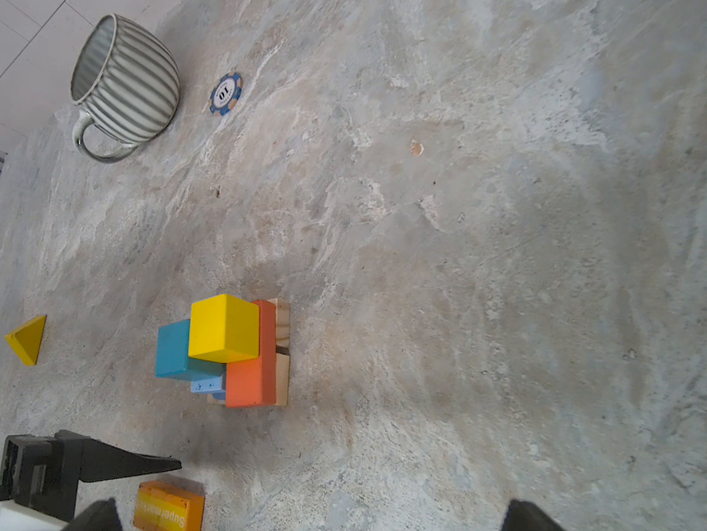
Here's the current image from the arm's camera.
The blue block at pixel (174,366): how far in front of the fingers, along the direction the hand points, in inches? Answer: 5.1 in along the approach axis.
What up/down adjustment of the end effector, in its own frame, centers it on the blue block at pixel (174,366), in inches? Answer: The gripper's vertical error to the blue block at pixel (174,366), expressed in its own frame, is 2.0 in down.
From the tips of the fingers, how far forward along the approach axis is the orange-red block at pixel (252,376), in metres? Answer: That'd be 0.130 m.
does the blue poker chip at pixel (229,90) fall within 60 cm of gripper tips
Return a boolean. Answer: True
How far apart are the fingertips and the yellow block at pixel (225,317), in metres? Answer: That's about 0.139 m.
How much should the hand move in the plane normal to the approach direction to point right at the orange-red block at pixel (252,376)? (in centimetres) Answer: Move 3.1 cm to the left and 5.7 cm down.
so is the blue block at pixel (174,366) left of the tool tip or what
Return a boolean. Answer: True
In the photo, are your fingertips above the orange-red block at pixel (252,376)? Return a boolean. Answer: False.
